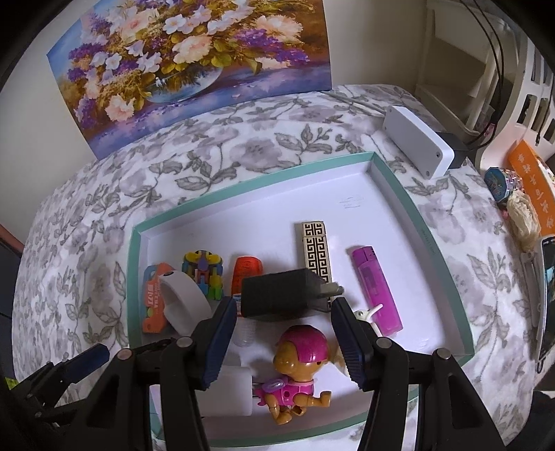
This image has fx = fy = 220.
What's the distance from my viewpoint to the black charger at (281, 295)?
around 112 mm

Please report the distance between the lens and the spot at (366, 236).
around 192 mm

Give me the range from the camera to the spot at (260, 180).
around 213 mm

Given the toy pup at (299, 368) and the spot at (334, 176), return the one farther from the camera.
the spot at (334, 176)

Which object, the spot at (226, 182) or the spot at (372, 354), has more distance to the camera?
the spot at (226, 182)

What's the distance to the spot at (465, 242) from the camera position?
around 171 mm

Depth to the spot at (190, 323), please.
around 150 mm

